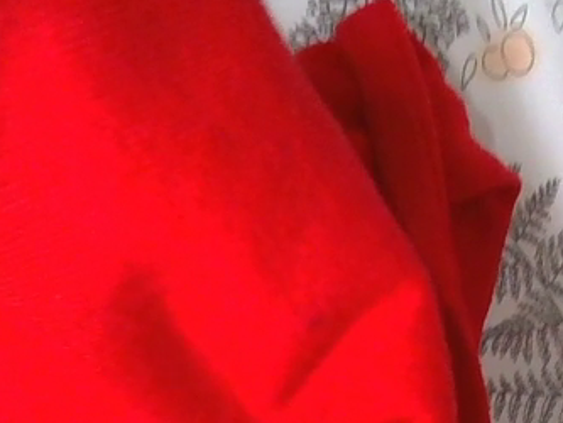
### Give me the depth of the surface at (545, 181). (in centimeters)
It's roughly 16.7 cm from the lens.

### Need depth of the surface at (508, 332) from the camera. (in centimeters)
Roughly 16.0 cm from the viewpoint.

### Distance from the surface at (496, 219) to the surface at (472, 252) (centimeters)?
1.0 cm

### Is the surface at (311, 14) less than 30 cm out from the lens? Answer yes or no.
Yes

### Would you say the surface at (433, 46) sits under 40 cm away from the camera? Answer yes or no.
Yes

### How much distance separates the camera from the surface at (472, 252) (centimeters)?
15.3 cm, roughly.

